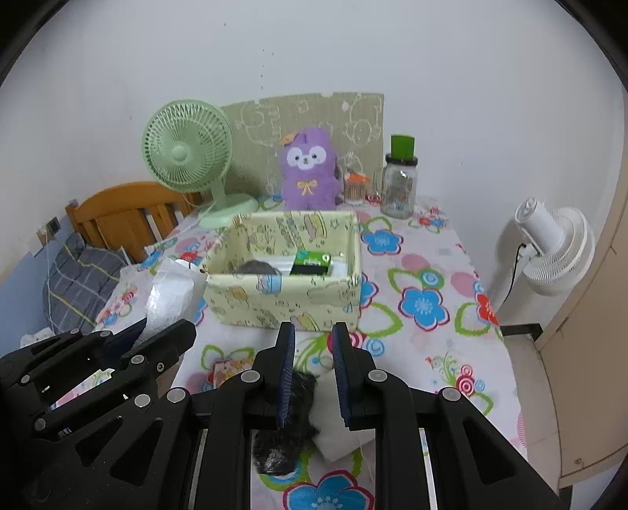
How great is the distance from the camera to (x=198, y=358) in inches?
11.46

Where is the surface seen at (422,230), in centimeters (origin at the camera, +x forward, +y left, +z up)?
(48.5, -24.0, 8.4)

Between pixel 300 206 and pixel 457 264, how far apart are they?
0.361 m

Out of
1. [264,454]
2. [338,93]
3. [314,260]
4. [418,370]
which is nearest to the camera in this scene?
[264,454]

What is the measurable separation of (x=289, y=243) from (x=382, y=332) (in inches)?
8.06

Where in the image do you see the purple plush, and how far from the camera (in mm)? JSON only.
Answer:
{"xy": [308, 173], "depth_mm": 516}

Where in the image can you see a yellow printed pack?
(228, 371)

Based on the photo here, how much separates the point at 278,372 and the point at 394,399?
42 millimetres

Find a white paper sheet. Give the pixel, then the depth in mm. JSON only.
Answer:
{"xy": [338, 432], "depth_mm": 197}

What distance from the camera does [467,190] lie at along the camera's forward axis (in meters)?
0.574

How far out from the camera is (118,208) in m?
0.733

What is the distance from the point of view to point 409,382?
245 mm

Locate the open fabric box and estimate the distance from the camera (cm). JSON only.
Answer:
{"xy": [283, 298], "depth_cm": 26.9}

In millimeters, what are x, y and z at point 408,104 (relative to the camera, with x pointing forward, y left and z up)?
(465, -238, 407)

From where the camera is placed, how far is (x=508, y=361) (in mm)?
234

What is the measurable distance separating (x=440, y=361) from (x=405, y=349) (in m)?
0.050

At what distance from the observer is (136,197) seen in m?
0.699

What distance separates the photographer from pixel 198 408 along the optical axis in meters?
0.063

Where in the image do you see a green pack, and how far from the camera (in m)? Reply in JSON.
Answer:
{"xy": [312, 259], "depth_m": 0.352}

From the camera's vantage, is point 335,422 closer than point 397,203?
Yes

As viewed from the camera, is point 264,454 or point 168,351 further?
point 264,454

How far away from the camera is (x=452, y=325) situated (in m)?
0.297
